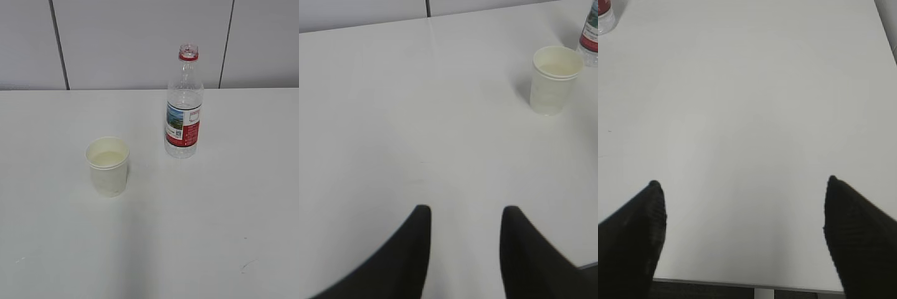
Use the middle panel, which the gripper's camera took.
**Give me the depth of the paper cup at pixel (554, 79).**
422 mm

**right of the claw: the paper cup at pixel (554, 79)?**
yep

